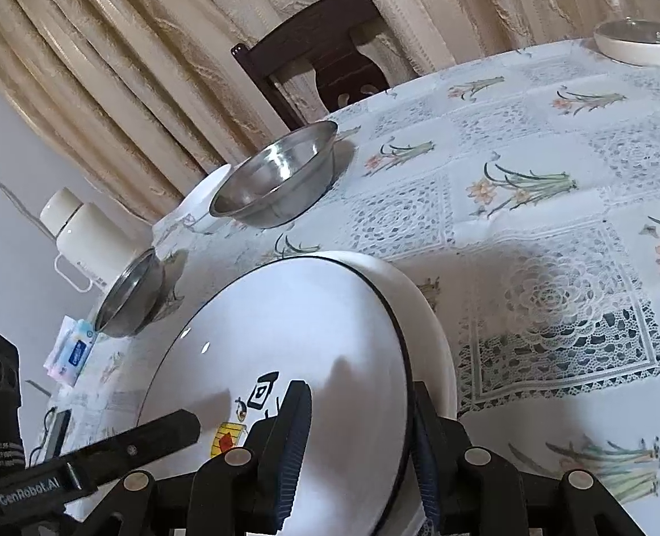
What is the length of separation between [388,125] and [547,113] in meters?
0.200

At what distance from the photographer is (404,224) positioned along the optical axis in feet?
0.839

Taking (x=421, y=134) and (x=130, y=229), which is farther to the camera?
(x=130, y=229)

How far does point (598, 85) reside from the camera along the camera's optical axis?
0.241m

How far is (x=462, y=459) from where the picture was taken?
70 mm

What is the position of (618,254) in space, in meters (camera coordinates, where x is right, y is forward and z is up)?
(0.151, 0.139, 0.011)

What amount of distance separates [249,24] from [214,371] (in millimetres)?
826

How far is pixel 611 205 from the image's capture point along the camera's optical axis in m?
0.159

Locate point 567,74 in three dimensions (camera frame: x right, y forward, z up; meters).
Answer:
(0.258, 0.284, 0.229)

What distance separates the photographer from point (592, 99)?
0.762ft

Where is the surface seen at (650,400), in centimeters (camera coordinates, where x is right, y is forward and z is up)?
(12.9, 8.9, -5.0)

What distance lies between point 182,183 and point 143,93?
0.315 metres

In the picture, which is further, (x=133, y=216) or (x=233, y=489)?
(x=133, y=216)

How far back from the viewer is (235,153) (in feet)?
2.832

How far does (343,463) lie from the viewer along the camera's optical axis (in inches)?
4.98

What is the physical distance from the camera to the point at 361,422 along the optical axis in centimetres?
13.3

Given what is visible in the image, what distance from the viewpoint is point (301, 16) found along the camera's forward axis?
2.055 feet

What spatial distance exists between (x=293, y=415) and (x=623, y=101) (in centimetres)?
35.9

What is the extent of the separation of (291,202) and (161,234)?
49.4 cm

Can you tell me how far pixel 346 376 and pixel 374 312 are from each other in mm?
33

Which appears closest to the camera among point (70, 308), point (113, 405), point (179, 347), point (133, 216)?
point (179, 347)

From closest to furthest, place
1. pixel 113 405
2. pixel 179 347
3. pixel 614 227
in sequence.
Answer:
pixel 614 227, pixel 179 347, pixel 113 405

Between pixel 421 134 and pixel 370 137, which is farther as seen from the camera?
pixel 370 137
